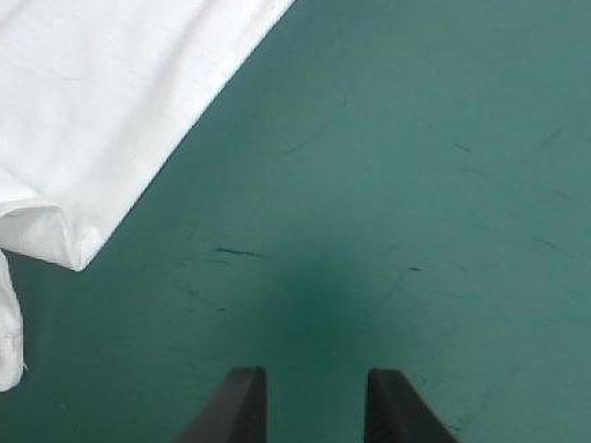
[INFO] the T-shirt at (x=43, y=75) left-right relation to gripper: Left.
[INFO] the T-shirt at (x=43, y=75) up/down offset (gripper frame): Up by 0.038 metres.
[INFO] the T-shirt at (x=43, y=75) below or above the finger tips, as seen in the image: Above.
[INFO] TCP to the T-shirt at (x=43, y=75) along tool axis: 0.191 metres.
